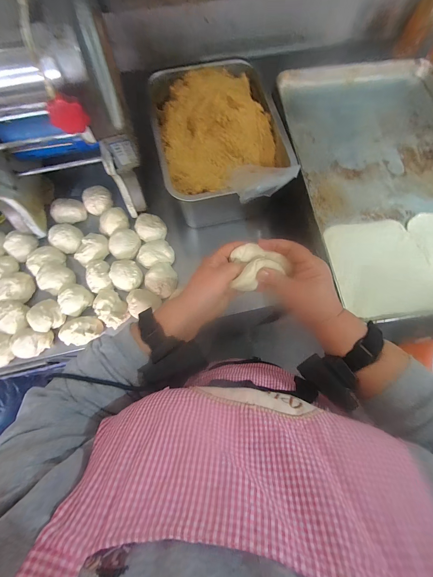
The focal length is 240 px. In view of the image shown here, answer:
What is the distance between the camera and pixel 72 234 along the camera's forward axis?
57.0cm

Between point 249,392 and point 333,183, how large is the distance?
488mm

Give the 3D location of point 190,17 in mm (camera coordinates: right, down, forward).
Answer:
(-74, -760, 683)

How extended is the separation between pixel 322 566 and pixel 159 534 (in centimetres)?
8.9

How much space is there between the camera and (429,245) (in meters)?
0.50

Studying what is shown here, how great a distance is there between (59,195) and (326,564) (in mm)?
801

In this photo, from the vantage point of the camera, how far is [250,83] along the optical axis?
582 millimetres

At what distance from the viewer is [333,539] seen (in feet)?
0.46

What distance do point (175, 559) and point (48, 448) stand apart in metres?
0.14

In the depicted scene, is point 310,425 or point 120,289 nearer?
point 310,425

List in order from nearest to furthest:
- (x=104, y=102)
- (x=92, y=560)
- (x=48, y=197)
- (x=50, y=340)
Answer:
1. (x=92, y=560)
2. (x=104, y=102)
3. (x=50, y=340)
4. (x=48, y=197)

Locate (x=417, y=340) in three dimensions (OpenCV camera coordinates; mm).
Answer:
(1020, 262, 1237)

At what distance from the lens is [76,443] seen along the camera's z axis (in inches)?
8.67

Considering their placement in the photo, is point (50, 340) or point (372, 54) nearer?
point (50, 340)

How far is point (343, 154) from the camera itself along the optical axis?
0.55 m

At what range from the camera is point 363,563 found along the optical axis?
13.3 cm

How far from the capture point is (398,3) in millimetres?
755

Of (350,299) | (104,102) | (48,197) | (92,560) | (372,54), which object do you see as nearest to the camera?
(92,560)

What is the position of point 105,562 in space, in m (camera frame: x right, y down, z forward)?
(-0.060, 0.149, 0.133)

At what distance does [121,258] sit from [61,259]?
137 mm

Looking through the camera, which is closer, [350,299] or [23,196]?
[350,299]

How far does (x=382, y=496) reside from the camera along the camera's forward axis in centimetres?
16.5

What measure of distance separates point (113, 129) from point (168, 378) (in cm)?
37.2
